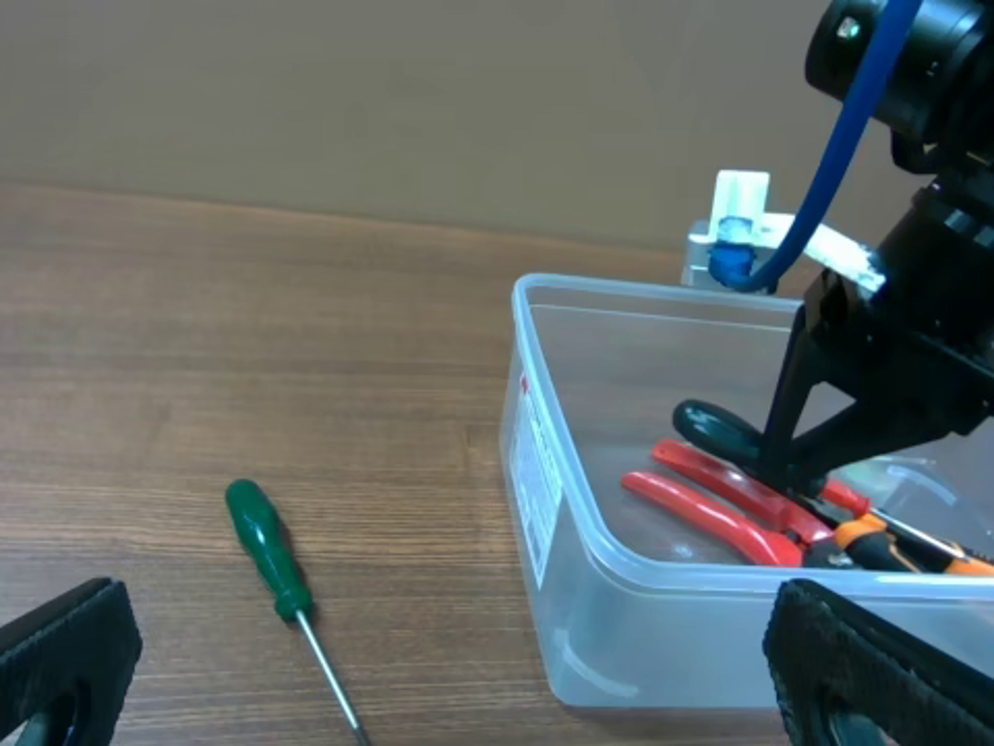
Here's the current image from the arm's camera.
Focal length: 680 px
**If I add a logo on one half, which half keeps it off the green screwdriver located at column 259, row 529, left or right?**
right

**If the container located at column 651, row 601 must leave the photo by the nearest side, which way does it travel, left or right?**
right

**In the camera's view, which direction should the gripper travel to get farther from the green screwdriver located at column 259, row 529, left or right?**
right

